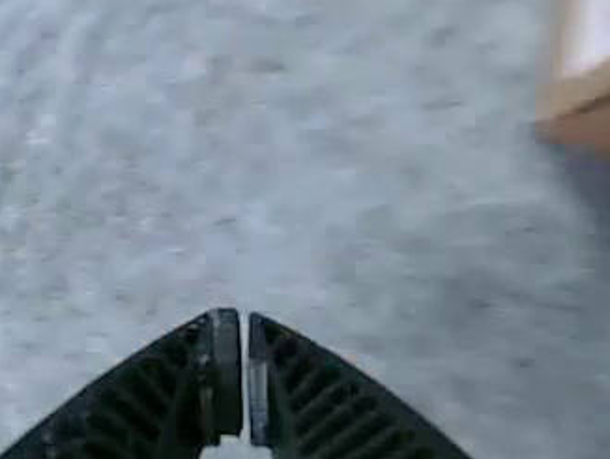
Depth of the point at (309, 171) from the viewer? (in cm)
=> Approximately 22.2 centimeters.
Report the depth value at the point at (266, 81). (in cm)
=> Depth: 22.3 centimeters.
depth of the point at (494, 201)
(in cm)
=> 22.8 centimeters, roughly.
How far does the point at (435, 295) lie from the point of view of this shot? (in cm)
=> The camera is 22.4 centimeters from the point at (435, 295).
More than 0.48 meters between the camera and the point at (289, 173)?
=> no
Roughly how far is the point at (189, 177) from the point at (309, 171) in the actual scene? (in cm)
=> Best guess: 3.1 centimeters.
